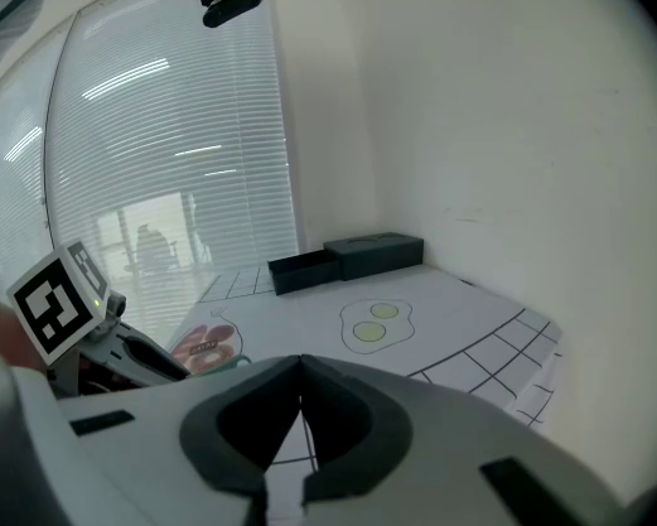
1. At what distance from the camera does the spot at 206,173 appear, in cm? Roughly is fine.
Close to 51 centimetres.
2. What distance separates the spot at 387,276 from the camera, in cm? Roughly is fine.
Maybe 44 centimetres.
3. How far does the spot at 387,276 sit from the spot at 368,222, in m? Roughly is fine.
Straight line: 0.30 metres.
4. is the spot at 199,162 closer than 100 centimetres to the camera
yes
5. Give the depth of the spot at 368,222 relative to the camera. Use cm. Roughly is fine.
I'd estimate 68 centimetres.
